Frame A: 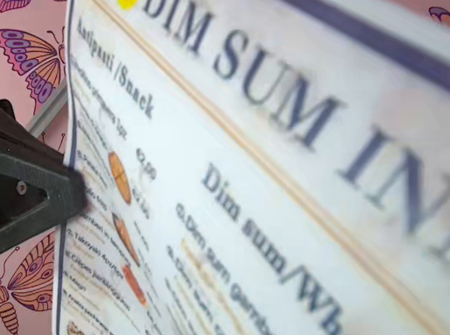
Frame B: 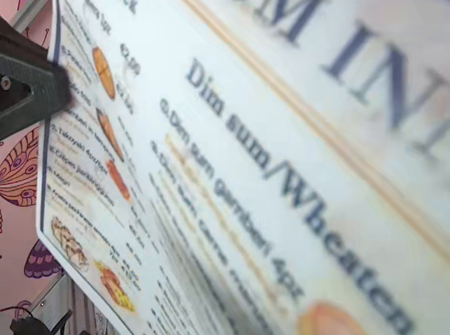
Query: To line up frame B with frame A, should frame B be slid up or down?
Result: down
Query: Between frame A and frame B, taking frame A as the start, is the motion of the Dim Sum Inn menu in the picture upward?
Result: yes
